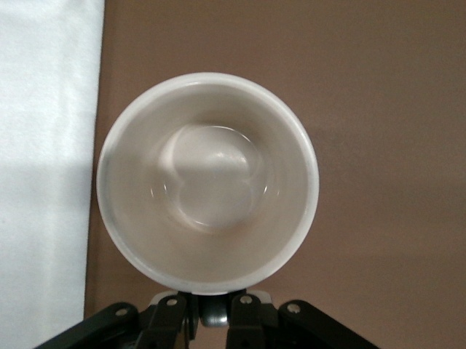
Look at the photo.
Is the white mug's width under 20cm?
yes
From the camera, how far is the white mug?
About 17.7cm.
